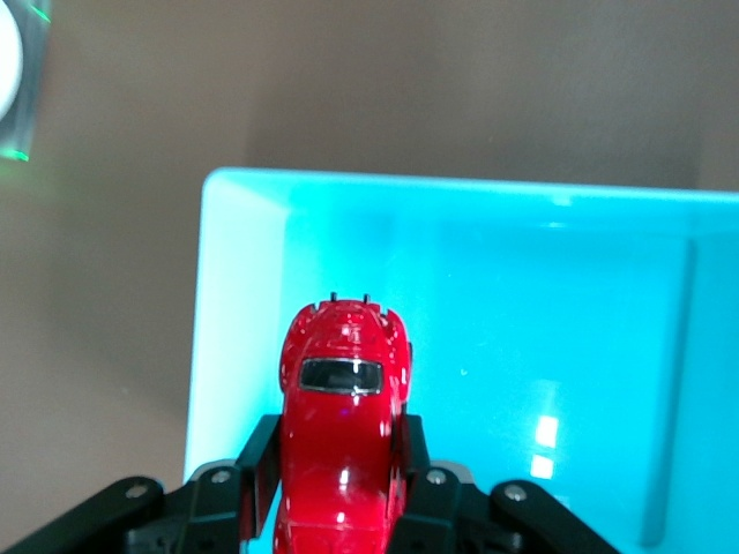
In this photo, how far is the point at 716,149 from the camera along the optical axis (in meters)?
0.279

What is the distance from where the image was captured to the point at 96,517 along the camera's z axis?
9.9 centimetres

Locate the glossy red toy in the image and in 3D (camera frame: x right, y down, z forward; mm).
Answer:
(342, 439), at (-9, 50, 138)

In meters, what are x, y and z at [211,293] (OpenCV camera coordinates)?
(-0.091, 0.008, 0.254)

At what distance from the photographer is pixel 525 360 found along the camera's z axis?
30.8cm

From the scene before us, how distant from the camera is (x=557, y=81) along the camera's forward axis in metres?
0.295

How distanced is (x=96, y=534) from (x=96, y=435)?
0.336 m

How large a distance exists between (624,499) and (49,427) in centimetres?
45.4

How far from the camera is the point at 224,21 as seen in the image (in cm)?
33.6

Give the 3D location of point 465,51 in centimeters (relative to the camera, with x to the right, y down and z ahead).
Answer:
(6.4, -15.6, 30.5)

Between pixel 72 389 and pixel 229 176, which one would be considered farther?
pixel 72 389

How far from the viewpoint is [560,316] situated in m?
0.303

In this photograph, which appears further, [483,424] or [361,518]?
[483,424]

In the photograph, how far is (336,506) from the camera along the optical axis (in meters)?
0.137

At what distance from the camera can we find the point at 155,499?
0.107 metres

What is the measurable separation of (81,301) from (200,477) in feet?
1.051

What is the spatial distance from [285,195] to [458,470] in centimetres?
21.0

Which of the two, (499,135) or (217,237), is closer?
(217,237)
